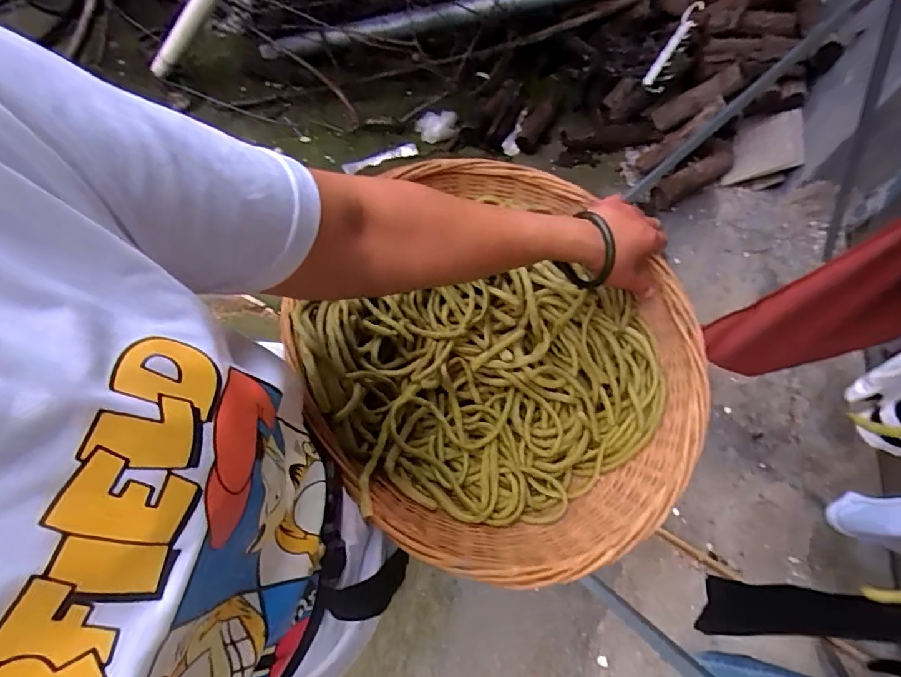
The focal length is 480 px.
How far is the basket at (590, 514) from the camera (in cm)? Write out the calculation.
Edge pixels: (510, 164), (510, 588)
True size: about 43.5 cm
Size in pixels = 588 - 164 = 424 px
Depth = focal length * true size / size in pixels = 480 * 43.5 / 424 = 49.2 cm
